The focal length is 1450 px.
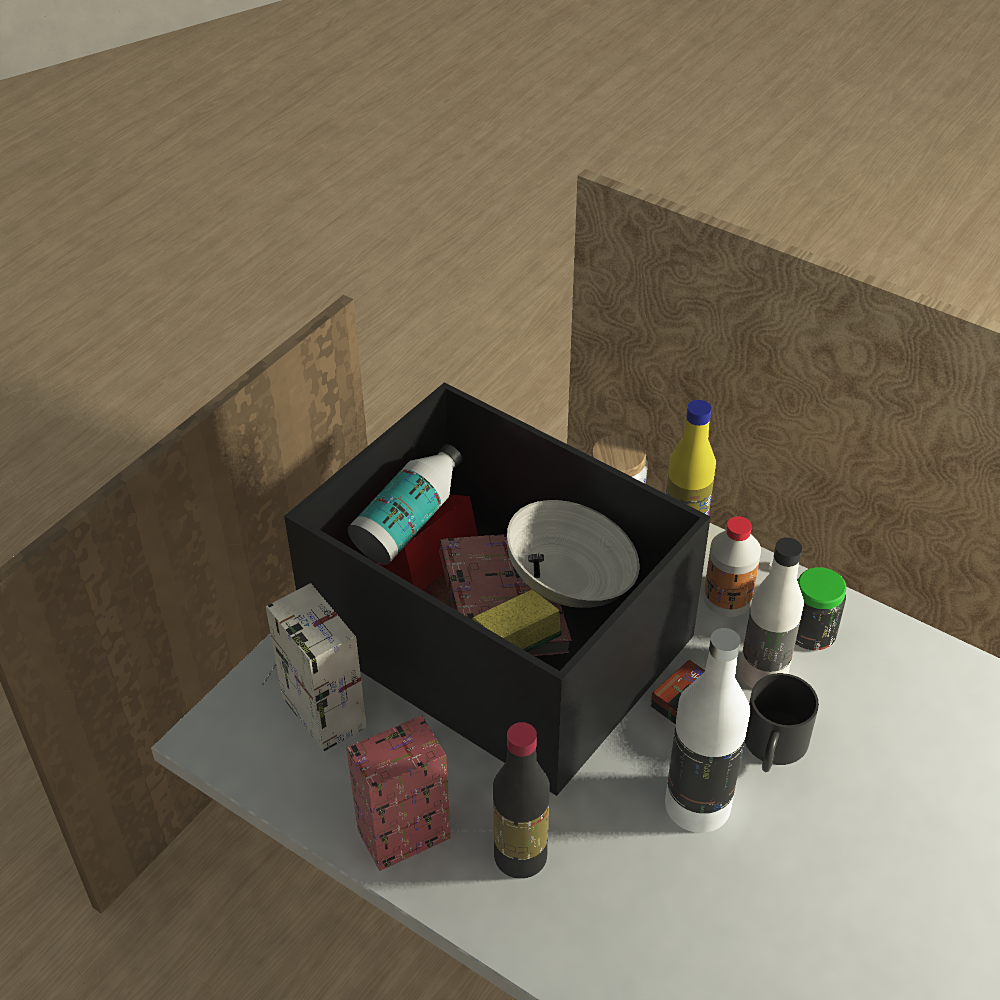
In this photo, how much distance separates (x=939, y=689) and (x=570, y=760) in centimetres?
48.2

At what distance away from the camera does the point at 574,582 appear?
1753mm

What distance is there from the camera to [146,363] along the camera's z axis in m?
3.25

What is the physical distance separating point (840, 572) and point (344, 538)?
33.19 inches

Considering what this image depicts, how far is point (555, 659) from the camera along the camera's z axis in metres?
1.82

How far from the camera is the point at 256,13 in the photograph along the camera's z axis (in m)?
4.41

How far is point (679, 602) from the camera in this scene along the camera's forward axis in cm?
174.1

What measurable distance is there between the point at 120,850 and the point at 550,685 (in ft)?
3.39

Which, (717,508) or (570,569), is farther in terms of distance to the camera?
(717,508)

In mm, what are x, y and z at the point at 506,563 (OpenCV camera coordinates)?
(8, 78, 1780)

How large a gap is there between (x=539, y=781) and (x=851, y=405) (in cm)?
81.1

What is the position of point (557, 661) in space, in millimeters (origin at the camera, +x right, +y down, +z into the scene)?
(72, 203, 1819)

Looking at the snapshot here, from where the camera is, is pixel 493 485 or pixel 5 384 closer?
pixel 493 485

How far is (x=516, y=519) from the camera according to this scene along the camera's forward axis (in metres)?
1.75

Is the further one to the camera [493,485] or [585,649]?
[493,485]

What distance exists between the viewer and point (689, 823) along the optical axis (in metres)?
1.64

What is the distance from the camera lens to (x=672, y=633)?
1.77 m
